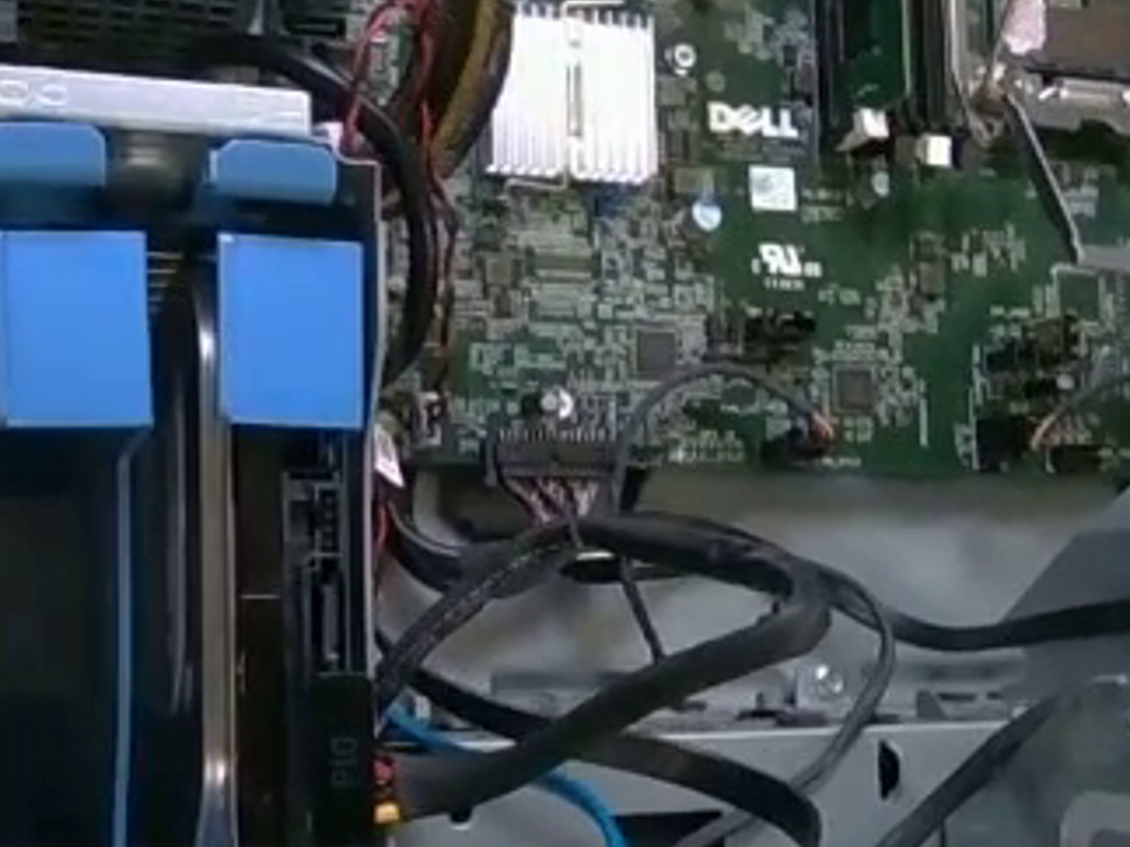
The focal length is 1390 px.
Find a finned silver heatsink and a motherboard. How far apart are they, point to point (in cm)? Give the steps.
Finned silver heatsink: pixel (575, 117), depth ≈ 34.4 cm
Motherboard: pixel (764, 155), depth ≈ 36.3 cm
Gap across the image ≈ 5.3 cm
Depth gap = 36.3 - 34.4 = 1.9 cm
Straight-line distance = sqrt(gap across the image^2 + depth gap^2) = sqrt(5.3^2 + 1.9^2) = 5.6 cm
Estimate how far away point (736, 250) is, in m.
0.360
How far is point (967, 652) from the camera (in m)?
0.356
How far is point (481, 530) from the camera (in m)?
0.342
